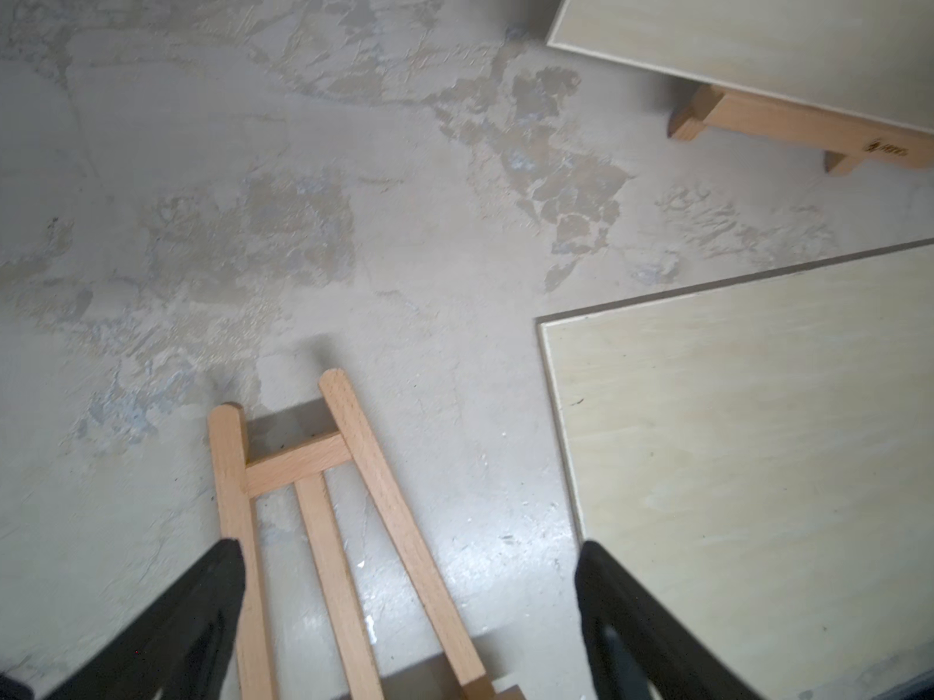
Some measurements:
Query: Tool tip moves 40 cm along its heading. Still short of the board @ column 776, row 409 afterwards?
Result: no
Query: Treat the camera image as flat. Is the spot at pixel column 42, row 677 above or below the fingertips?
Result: The spot at pixel column 42, row 677 appears below the fingertips in the camera image.
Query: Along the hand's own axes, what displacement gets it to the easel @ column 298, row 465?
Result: Move the gripper 7.2 cm left, 8.7 cm down and 12.2 cm forward.
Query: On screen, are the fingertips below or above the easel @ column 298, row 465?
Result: In the photo, the fingertips are below the easel @ column 298, row 465.
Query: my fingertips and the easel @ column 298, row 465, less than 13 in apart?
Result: yes
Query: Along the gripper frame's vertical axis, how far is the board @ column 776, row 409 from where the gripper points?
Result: It's 10.3 cm down.
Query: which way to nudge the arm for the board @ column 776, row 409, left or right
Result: Looks like right.
